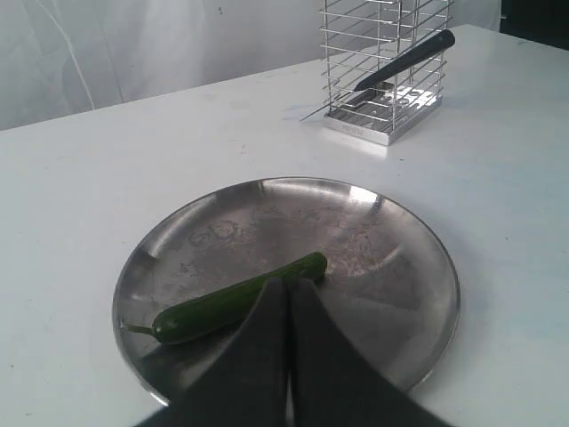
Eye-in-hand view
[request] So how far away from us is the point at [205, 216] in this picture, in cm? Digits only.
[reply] 40.8
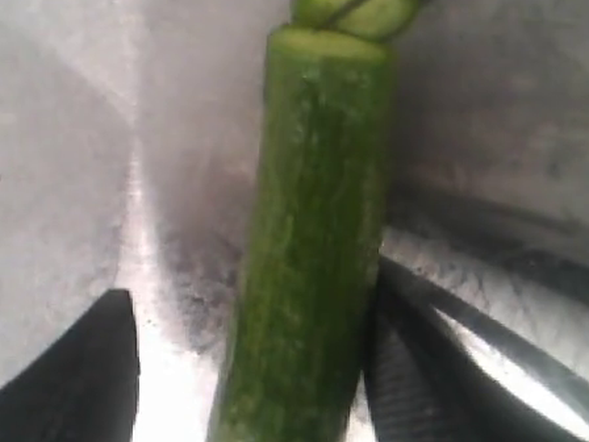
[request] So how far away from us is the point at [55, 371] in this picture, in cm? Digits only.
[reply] 8.6
